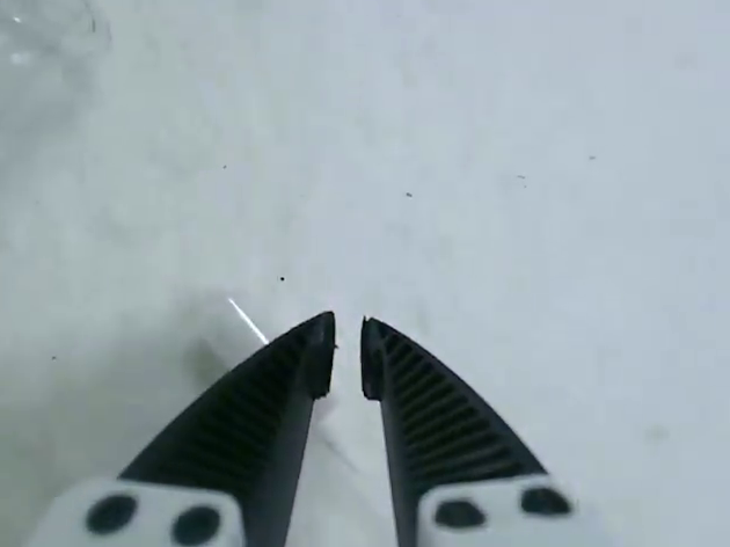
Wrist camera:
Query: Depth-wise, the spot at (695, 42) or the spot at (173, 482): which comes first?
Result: the spot at (173, 482)
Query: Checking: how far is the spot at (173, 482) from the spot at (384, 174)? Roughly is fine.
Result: 12 cm
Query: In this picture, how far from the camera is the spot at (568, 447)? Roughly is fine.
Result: 17 cm
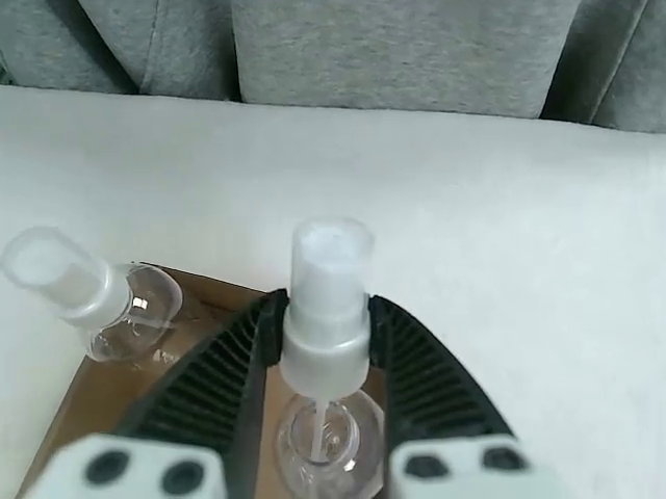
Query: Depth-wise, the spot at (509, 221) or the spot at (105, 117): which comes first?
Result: the spot at (509, 221)
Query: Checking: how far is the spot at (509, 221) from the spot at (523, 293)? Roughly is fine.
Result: 4 cm
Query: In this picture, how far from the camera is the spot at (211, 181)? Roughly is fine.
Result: 31 cm
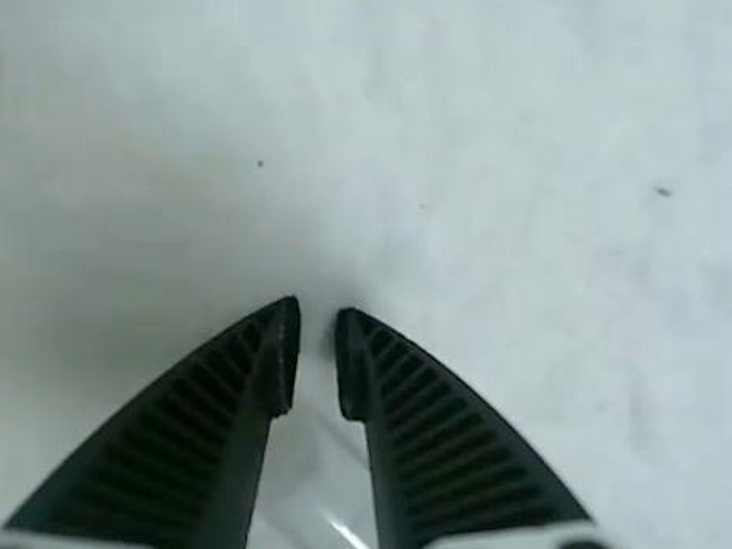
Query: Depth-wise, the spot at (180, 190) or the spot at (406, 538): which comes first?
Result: the spot at (406, 538)
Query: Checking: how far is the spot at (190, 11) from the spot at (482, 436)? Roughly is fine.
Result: 8 cm
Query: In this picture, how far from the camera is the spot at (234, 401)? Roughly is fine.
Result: 11 cm
